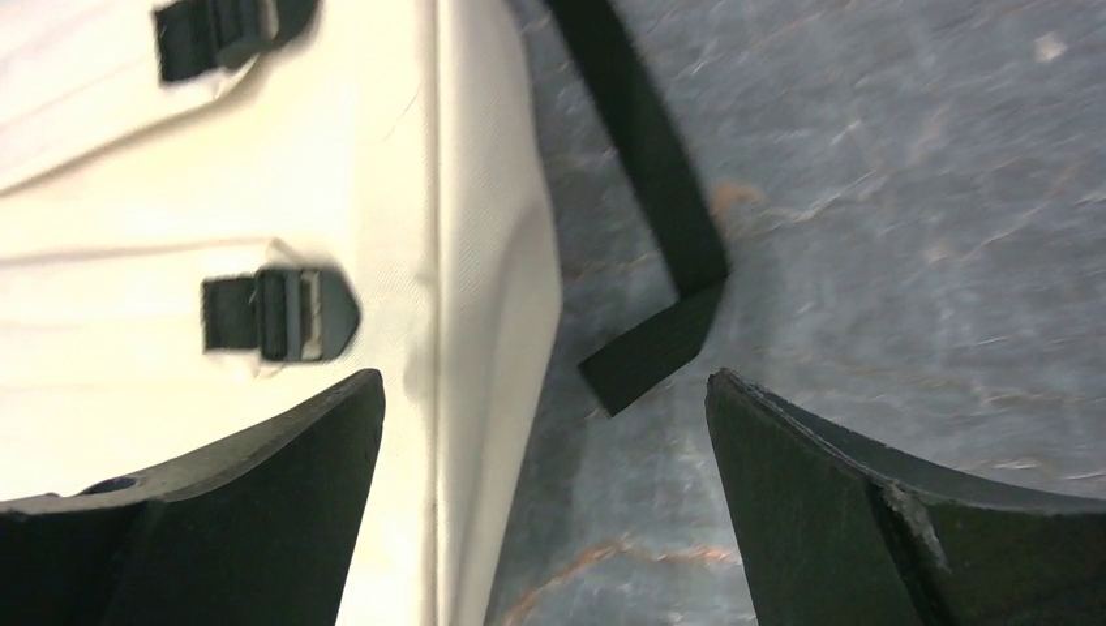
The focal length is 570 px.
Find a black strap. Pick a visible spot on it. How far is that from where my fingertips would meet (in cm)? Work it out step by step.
Where the fingertips would meet: pixel (544, 378), depth ~ 15.0 cm
Black strap: pixel (282, 312), depth ~ 17.9 cm
Ahead = object depth - fingertip depth = 17.9 - 15.0 = 2.9 cm
Right of the fingertips ~ -8.4 cm
Down from the fingertips ~ -1.8 cm
Straight-line distance = sqrt(ahead**2 + right**2 + down**2) = sqrt(2.9**2 + (-8.4)**2 + (-1.8)**2) = 9.1 cm
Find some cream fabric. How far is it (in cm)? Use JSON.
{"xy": [355, 163], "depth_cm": 16.6}
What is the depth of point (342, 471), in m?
0.118
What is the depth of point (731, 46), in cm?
22.9
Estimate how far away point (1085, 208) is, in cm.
20.9
